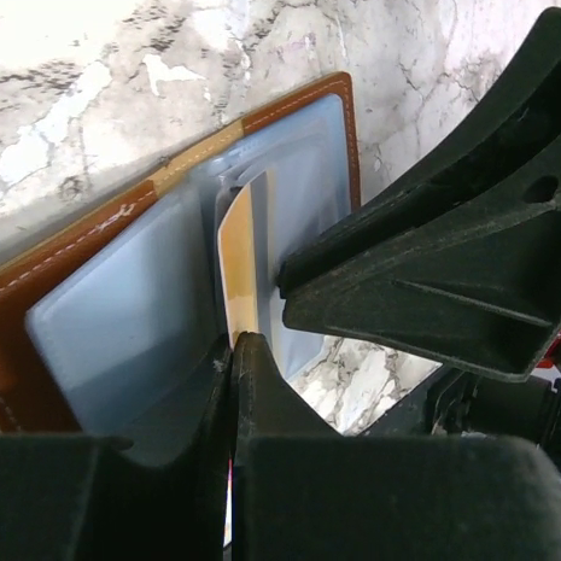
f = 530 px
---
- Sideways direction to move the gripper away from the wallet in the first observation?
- right
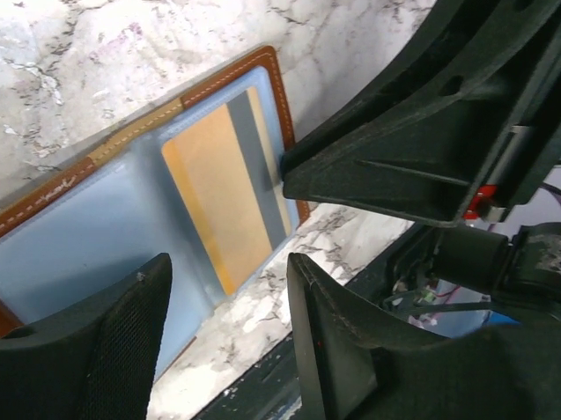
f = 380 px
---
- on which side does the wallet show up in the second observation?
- left
